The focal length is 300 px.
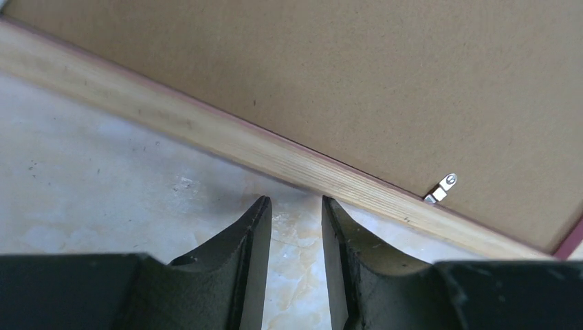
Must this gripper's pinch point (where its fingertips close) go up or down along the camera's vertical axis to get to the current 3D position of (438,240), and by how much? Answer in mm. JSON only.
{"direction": "down", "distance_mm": 27}

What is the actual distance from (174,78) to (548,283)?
5.07 inches

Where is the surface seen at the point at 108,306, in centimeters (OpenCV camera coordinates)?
(-1.9, 1.5, 3.0)

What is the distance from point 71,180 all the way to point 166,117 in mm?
51

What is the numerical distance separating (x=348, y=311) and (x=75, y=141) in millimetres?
127

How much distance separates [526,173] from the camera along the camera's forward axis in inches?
6.91

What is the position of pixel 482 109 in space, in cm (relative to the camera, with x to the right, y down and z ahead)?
(9.7, -2.9, 15.3)

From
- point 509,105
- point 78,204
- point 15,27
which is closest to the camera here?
point 15,27

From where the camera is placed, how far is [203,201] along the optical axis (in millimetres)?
145

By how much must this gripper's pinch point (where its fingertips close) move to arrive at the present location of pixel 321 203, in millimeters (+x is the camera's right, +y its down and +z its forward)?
(13, 1, 10)

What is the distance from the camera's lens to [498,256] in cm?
19.3

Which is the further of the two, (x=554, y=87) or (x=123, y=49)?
(x=554, y=87)

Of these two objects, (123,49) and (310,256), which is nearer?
(123,49)

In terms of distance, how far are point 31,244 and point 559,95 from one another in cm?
27.5

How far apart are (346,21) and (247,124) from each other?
6.1 cm

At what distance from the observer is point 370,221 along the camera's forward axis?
0.167 meters

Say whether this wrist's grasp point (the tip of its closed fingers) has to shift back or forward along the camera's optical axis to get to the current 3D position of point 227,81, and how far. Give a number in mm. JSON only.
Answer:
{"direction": "back", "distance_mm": 23}

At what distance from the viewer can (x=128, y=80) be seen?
11.9cm

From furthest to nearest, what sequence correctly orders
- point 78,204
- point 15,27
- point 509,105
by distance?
point 509,105 > point 78,204 > point 15,27

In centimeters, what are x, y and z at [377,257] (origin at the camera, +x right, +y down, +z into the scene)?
(2.1, 2.4, 7.6)

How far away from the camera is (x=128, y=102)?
0.122m

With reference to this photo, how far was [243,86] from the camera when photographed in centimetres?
12.8

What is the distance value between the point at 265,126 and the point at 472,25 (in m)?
0.106

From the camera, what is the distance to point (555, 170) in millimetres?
179

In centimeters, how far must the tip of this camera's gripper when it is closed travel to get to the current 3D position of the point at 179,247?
6.4

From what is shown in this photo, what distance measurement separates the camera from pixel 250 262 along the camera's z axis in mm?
87

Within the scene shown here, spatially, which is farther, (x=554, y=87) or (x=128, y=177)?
(x=554, y=87)
